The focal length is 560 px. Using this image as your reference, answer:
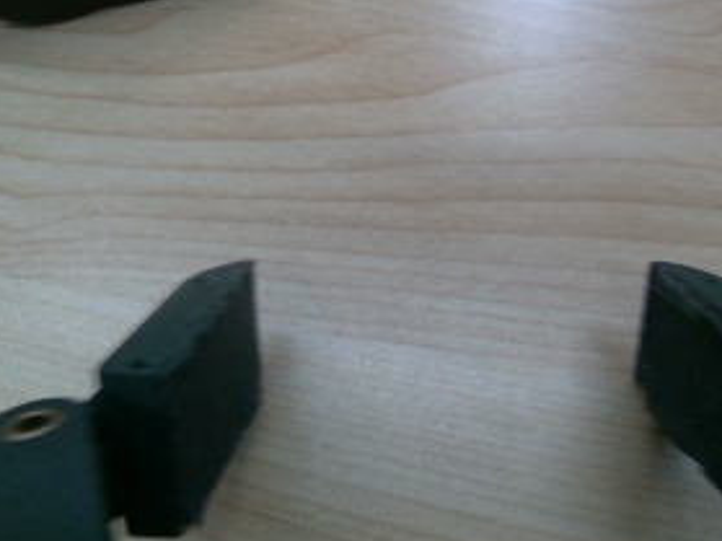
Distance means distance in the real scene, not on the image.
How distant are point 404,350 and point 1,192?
9.8cm

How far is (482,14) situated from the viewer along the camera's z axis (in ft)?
0.500

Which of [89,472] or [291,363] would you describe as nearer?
[89,472]

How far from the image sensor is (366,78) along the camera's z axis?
143mm

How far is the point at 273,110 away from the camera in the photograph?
5.48 inches

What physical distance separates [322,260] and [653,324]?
65 millimetres

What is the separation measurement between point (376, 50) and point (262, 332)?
8.2cm

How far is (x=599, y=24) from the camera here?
149mm

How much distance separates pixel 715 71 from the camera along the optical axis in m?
0.139

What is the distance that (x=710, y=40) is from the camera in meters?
0.144

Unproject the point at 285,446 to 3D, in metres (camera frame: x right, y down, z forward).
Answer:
(-0.013, 0.032, 0.103)

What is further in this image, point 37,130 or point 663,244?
point 37,130

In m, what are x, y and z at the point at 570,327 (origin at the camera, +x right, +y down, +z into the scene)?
(0.042, 0.011, 0.110)

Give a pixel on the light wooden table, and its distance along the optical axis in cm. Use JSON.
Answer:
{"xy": [477, 146], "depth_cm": 13.1}

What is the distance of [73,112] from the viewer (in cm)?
14.2

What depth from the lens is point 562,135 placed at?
13.1 cm

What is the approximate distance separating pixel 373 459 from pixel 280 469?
0.054 ft
